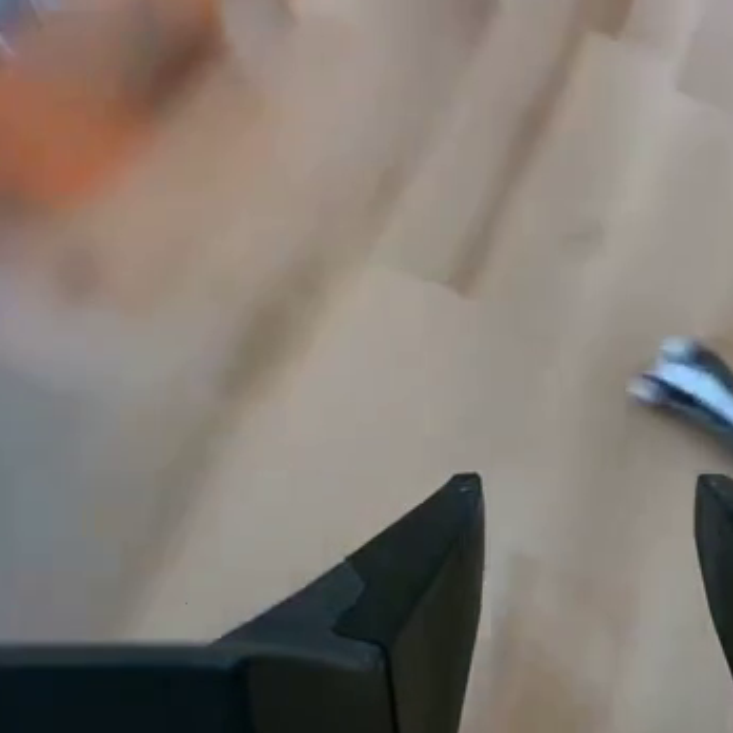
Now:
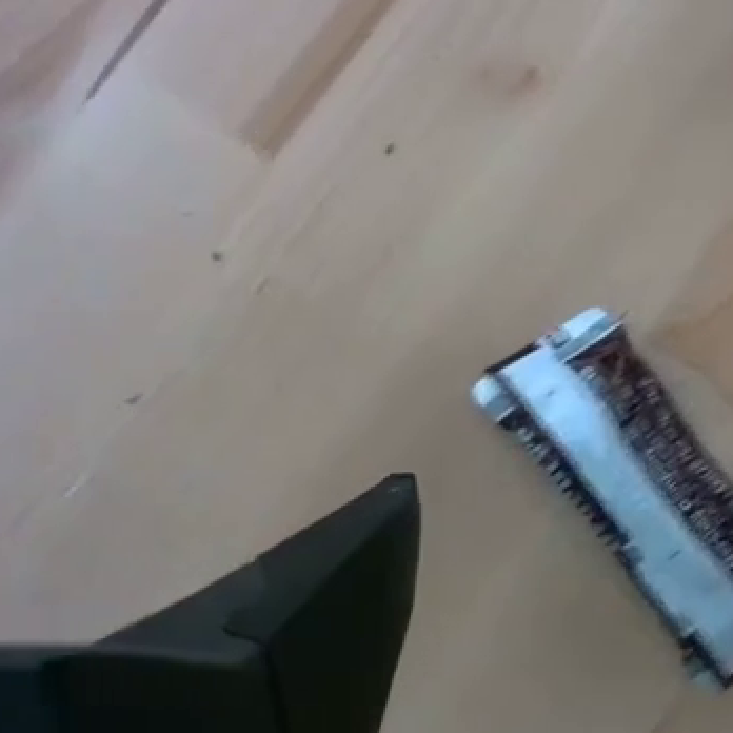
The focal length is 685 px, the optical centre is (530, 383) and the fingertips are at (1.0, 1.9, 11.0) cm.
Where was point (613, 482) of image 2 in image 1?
out of view
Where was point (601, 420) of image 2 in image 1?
[721, 387]
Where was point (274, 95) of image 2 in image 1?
[459, 261]
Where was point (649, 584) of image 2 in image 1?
out of view
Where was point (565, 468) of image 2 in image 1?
[714, 415]
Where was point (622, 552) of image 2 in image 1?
out of view
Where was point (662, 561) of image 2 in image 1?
out of view
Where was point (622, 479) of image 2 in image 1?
out of view
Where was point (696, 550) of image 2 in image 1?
out of view
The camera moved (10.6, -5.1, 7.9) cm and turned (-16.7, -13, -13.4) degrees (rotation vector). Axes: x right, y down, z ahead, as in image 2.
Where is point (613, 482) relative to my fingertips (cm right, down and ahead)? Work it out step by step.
Match in image 1: out of view, so can't triangulate
Depth ≈ 12.4 cm
Right of the camera = (x - centre x) × depth / focal length = (613 - 530) × 12.4 / 685 = 1.5 cm
Down from the camera = (y - centre y) × depth / focal length = (482 - 383) × 12.4 / 685 = 1.8 cm
Offset = (right, down, depth) - fingertips = (1.5, 1.8, 12.4) - (1.0, 1.9, 11.0) = (0.5, -0.1, 1.4) cm
Would the fingertips close on that exact spot? maybe
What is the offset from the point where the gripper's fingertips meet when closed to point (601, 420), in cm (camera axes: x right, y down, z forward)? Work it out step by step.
Match in image 1: (721, 387)
Lens distortion: small
Without the rotation = (721, 387) rotated by (16.7, 13, 13.4) degrees = (931, 244)
Disparity in x = 931 - 601 = 330 px
Pixels from centre = 931 - 530 = 401 px
Depth = (focal length × move right - pixels from centre × move ahead) / disparity = (685 × 10.6 - 401 × 7.9) / 330 = (7261 - 3167.9) / 330 = 4093.1 / 330 = 12.4 cm
Right of the camera = (x - centre x) × depth / focal length = (601 - 530) × 12.4 / 685 = 1.3 cm
Down from the camera = (y - centre y) × depth / focal length = (420 - 383) × 12.4 / 685 = 0.7 cm
Offset = (right, down, depth) - fingertips = (1.3, 0.7, 12.4) - (1.0, 1.9, 11.0) = (0.3, -1.2, 1.4) cm
Would the fingertips close on that exact spot? no
